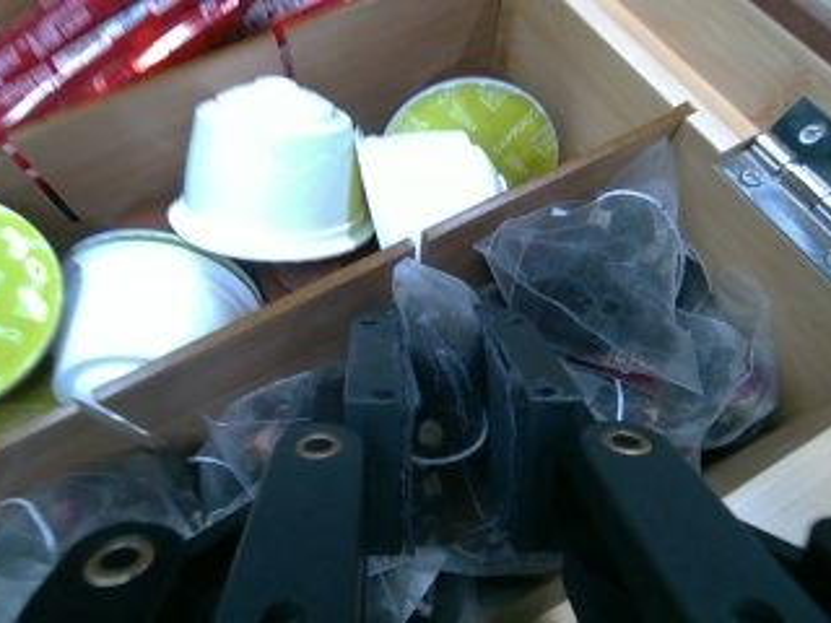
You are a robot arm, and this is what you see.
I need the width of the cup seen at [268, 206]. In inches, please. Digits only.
1.6
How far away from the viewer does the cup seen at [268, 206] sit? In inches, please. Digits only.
5.0
